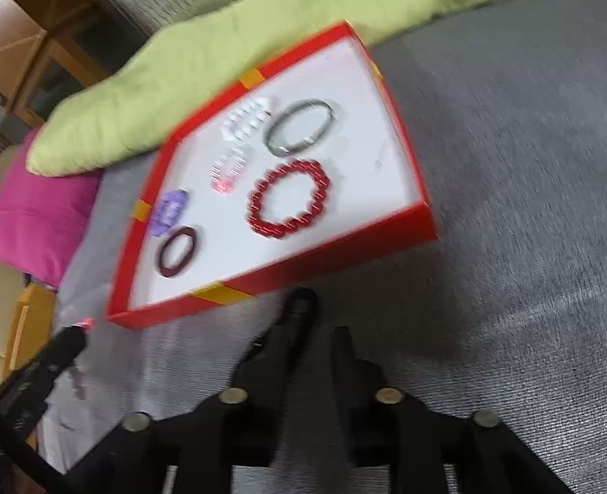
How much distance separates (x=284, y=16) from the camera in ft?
0.996

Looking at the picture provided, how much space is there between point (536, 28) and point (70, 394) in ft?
2.039

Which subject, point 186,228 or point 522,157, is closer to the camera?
point 522,157

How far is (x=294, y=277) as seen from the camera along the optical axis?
0.171m

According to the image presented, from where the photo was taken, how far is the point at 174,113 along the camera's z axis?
365 mm

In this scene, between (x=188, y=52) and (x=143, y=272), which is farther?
(x=188, y=52)

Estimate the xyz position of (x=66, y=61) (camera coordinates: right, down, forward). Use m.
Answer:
(-0.701, -0.553, 0.626)

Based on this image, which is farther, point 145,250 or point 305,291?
point 145,250

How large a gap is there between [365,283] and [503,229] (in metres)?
0.074

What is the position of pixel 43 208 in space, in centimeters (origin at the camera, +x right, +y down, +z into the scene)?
(-50.1, -7.6, 46.0)

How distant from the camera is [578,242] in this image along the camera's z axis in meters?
0.103

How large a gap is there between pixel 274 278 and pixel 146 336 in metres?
0.146

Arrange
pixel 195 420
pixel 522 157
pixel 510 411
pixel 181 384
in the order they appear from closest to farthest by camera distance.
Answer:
pixel 195 420, pixel 510 411, pixel 522 157, pixel 181 384

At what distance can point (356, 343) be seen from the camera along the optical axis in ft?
0.466

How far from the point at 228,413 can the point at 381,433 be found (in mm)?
40

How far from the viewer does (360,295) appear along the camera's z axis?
0.154 m

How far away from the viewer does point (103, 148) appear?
409mm

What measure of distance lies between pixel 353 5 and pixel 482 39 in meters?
0.147

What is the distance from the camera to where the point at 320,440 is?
126 millimetres

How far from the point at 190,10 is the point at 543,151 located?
103.4 centimetres

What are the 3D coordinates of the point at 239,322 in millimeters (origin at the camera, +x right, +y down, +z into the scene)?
(-39, 46, 188)

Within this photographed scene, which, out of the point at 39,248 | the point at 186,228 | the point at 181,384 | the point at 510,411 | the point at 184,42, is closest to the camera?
the point at 510,411

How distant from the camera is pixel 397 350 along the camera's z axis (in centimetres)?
13.0
